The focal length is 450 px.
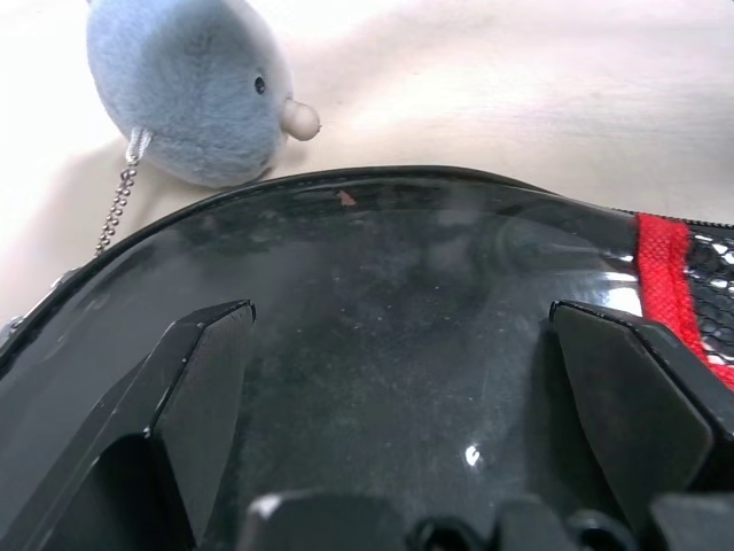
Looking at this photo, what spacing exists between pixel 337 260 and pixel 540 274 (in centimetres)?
5.4

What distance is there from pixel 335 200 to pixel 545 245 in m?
0.062

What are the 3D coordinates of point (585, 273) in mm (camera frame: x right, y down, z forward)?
(55, -1, 112)

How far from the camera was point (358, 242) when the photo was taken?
5.07 inches

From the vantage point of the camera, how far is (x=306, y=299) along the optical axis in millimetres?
119

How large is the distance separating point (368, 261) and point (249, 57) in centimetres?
8.1

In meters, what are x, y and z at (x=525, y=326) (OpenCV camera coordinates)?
(0.038, 0.011, 0.107)

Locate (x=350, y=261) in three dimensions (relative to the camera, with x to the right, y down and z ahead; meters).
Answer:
(-0.004, -0.005, 0.125)

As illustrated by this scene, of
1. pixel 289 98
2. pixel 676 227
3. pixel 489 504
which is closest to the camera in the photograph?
pixel 489 504

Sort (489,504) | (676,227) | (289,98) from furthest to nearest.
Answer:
1. (289,98)
2. (676,227)
3. (489,504)

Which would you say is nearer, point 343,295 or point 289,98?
point 343,295

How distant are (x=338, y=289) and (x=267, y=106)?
7.9 cm

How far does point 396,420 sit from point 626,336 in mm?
48

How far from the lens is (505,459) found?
3.49 inches

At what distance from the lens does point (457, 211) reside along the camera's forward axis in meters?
0.127

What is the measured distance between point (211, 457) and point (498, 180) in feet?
0.342

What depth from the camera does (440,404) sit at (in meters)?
0.097

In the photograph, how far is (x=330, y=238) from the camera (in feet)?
0.431

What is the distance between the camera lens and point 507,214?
12.3 cm

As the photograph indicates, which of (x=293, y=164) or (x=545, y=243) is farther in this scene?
(x=293, y=164)

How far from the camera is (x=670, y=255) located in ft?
0.353

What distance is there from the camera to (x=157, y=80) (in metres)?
0.140

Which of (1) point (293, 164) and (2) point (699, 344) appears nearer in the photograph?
(2) point (699, 344)
